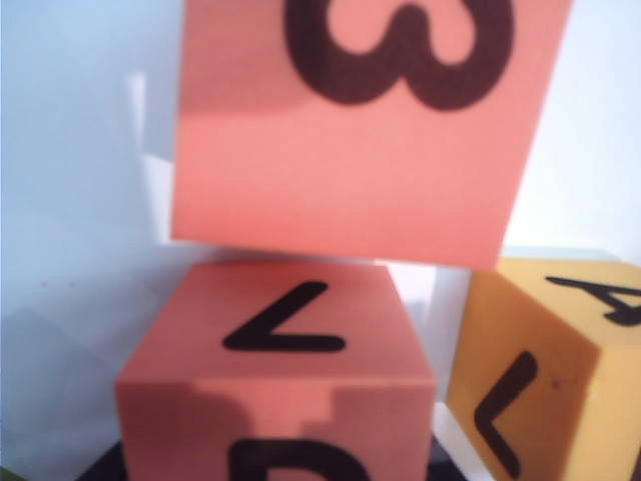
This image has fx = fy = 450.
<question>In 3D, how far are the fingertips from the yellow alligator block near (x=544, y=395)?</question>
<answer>5.6 cm</answer>
